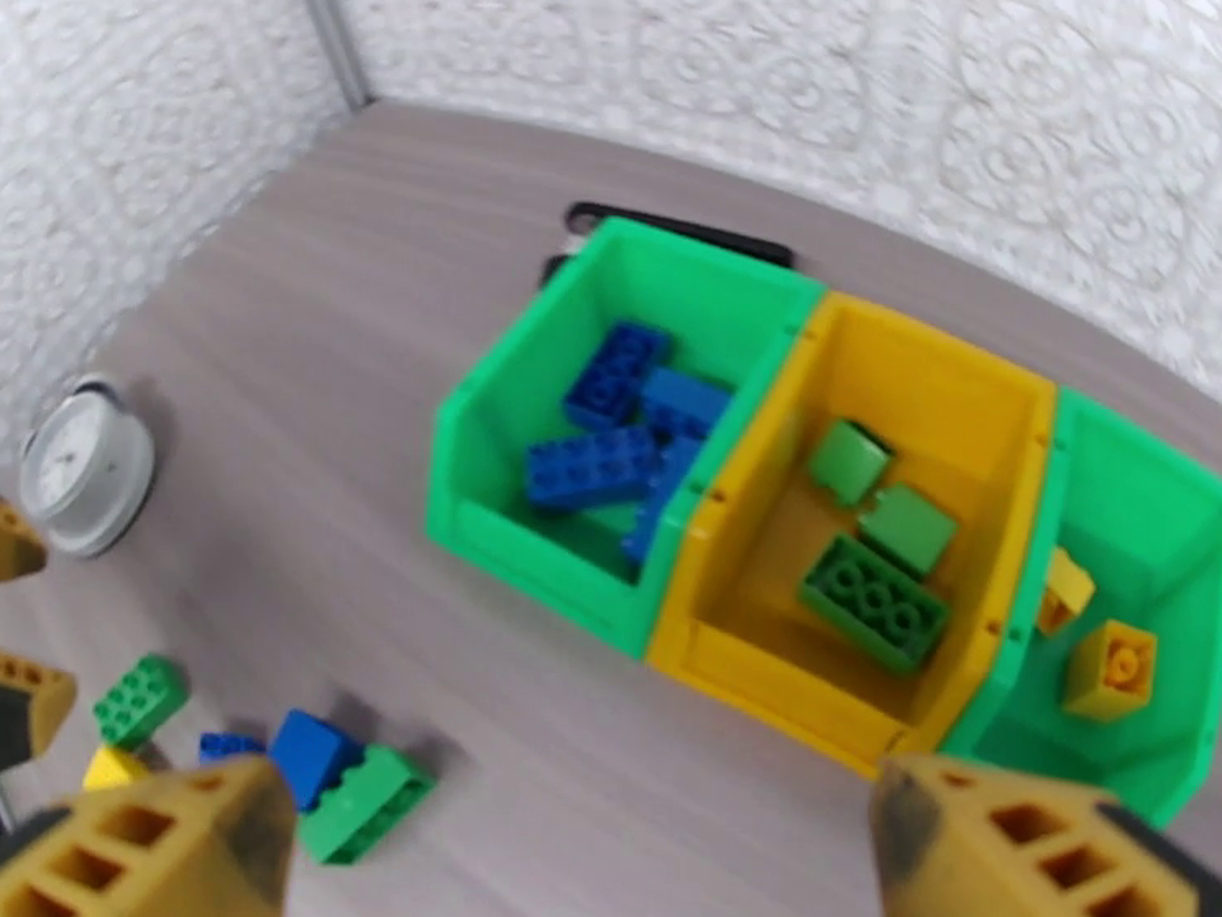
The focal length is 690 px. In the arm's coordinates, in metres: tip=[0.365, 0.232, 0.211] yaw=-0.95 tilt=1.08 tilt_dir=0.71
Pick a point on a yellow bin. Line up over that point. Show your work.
Yellow bin: pixel (940, 349)
Spot straight below the gripper: (676, 845)
Error right in the picture ≈ 0.137 m
Error up in the picture ≈ 0.183 m
Picture right, in the arm's axes = (cos(yaw), sin(yaw)) = (cos(-0.95), sin(-0.95)) = (0.582, -0.813)
Picture up, in the arm's axes = (-sin(yaw), cos(yaw)) = (0.813, 0.582)
Move = error right · picture right + error up · picture up = 0.137 · (0.582, -0.813) + 0.183 · (0.813, 0.582) = (0.229, -0.005) m
Target = tip + move = (0.365, 0.232) + (0.229, -0.005) = (0.594, 0.227) m
Distance to move = √(0.229² + (-0.005)²) = 0.229 m
Lined up before the move (within 0.02 m)? 0.229 ≥ 0.02, so no
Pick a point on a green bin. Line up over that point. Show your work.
Green bin: pixel (1160, 521)
Spot straight below the gripper: (676, 845)
Error right in the picture ≈ 0.258 m
Error up in the picture ≈ 0.101 m
Picture right, in the arm's axes = (cos(yaw), sin(yaw)) = (cos(-0.95), sin(-0.95)) = (0.582, -0.813)
Picture up, in the arm's axes = (-sin(yaw), cos(yaw)) = (0.813, 0.582)
Move = error right · picture right + error up · picture up = 0.258 · (0.582, -0.813) + 0.101 · (0.813, 0.582) = (0.232, -0.151) m
Target = tip + move = (0.365, 0.232) + (0.232, -0.151) = (0.597, 0.081) m
Distance to move = √(0.232² + (-0.151)²) = 0.277 m
Lined up before the move (within 0.02 m)? 0.277 ≥ 0.02, so no
